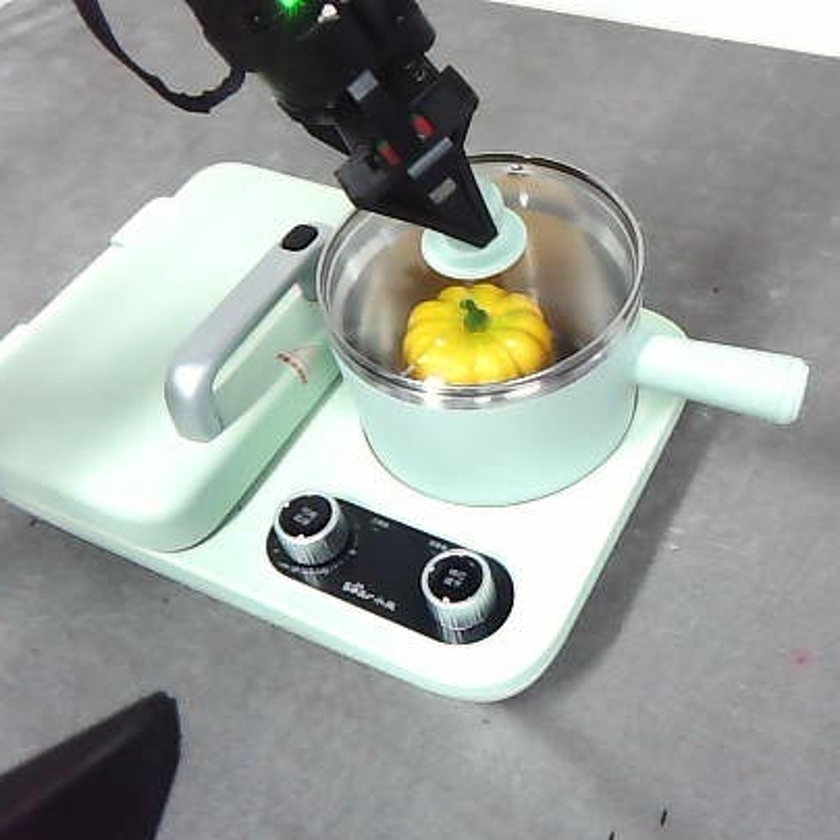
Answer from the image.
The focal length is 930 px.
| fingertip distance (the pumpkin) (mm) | 375 |
